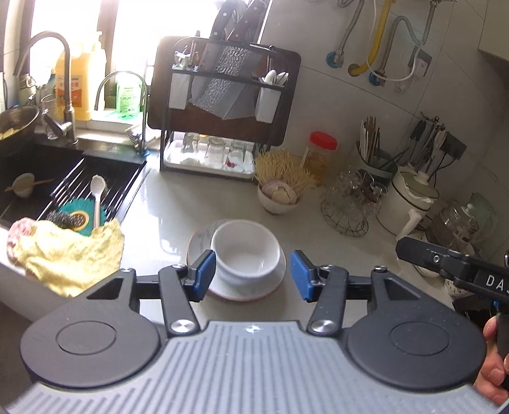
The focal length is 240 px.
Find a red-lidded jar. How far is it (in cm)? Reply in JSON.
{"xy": [322, 146], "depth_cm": 71.4}
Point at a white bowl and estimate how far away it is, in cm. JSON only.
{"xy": [248, 252], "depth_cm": 47.8}
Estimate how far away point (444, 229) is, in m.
0.57
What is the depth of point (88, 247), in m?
0.40
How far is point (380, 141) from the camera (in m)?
0.79
